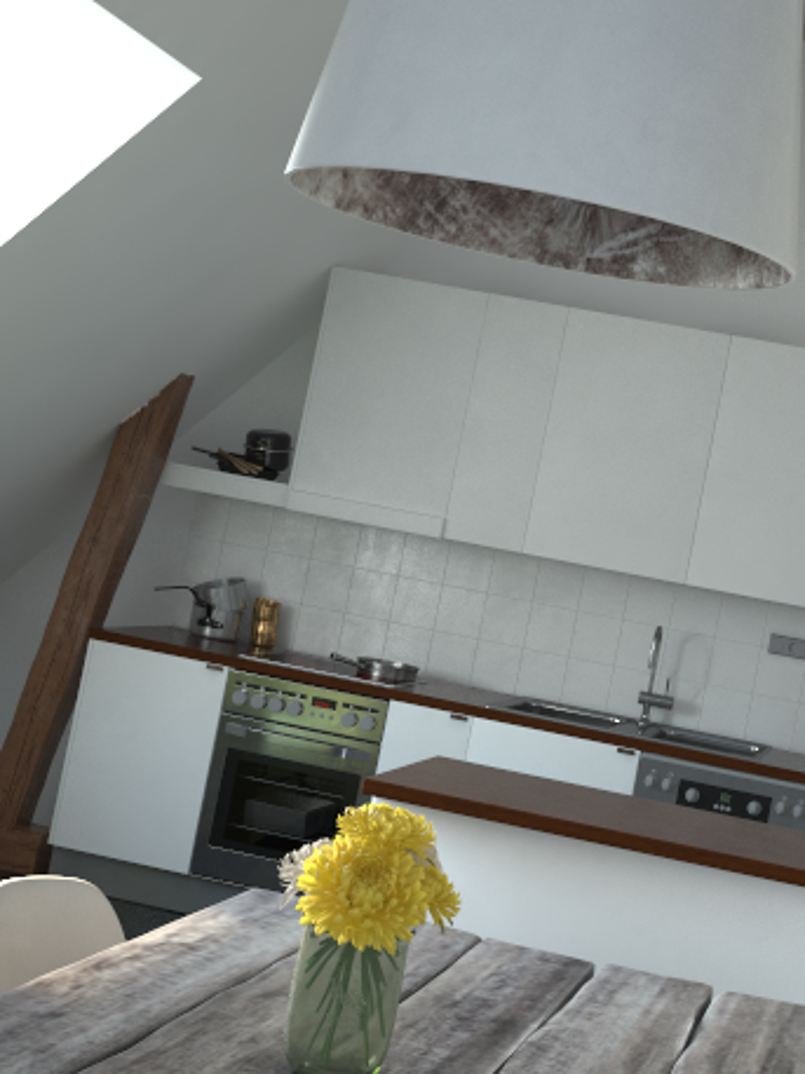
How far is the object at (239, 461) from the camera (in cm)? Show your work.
Opposite edges: (198, 453), (278, 472)
Physical size ≈ 31.1 cm
Apparent size = √((278 − 198)² + (472 − 453)²) = 82 px
Focal length ≈ 2080 px
Depth = focal length × physical size / apparent size = 2080 × 31.1 / 82 = 788.9 cm
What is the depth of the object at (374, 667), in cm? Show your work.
Opposite edges: (330, 657), (418, 672)
Physical size ≈ 32.9 cm
Apparent size = √((418 − 330)² + (672 − 657)²) = 89 px
Depth = focal length × physical size / apparent size = 2080 × 32.9 / 89 = 768.9 cm
